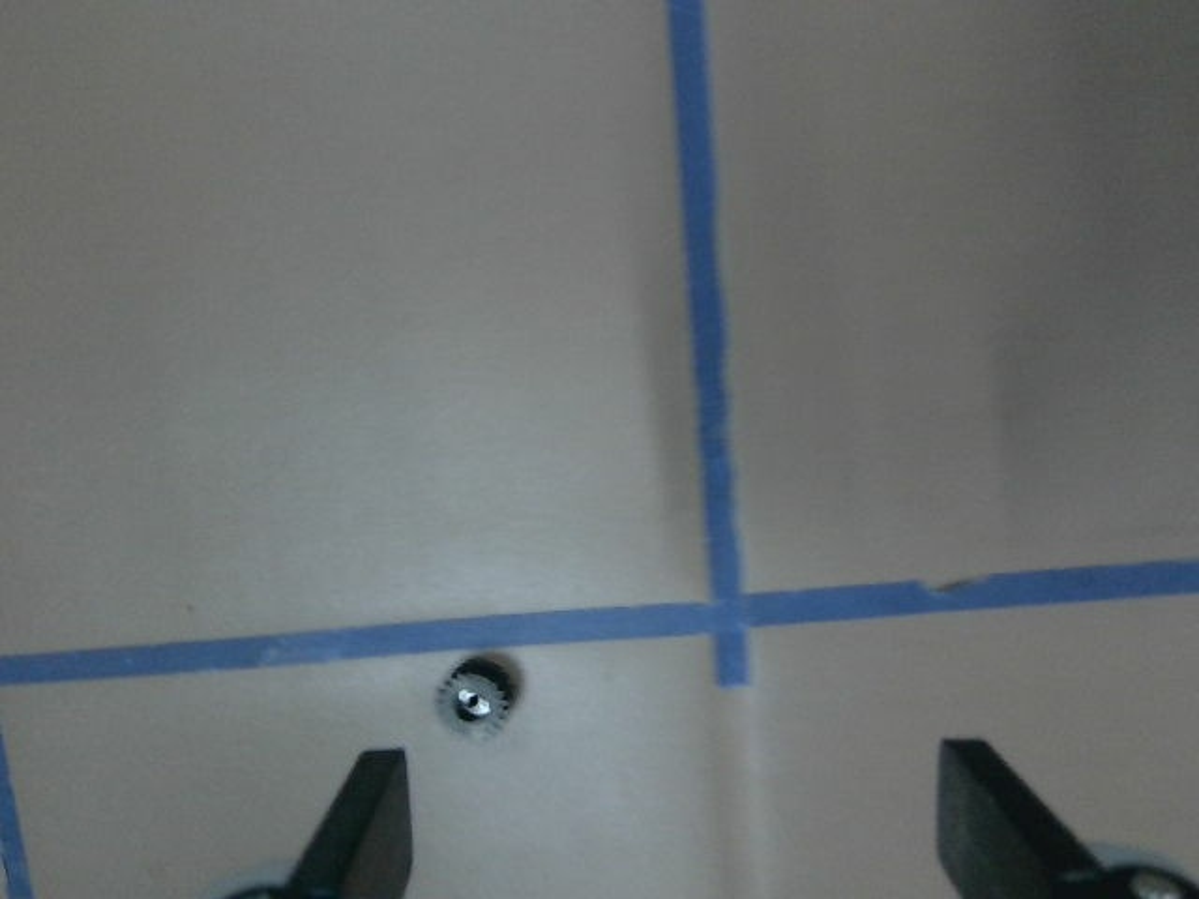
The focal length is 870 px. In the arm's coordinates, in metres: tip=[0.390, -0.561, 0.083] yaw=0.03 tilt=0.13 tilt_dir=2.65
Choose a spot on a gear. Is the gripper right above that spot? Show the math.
Gear: at (476, 697)
Going straight down, the gripper lands at: (681, 633)
Offset right in the picture ~ -0.062 m
Offset up in the picture ~ -0.019 m
Picture right, in the arm's axes = (cos(yaw), sin(yaw)) = (cos(0.03), sin(0.03)) = (1.000, 0.030)
Picture up, in the arm's axes = (-sin(yaw), cos(yaw)) = (-0.030, 1.000)
Move = offset right * picture right + offset up * picture up = -0.062 * (1.000, 0.030) + (-0.019) * (-0.030, 1.000) = (-0.061, -0.021) m
Target = tip + move = (0.390, -0.561) + (-0.061, -0.021) = (0.329, -0.582) m
Length of the move = sqrt((-0.061)**2 + (-0.021)**2) = 0.065 m
Lined up (within 0.02 m)? 0.065 >= 0.02, so no
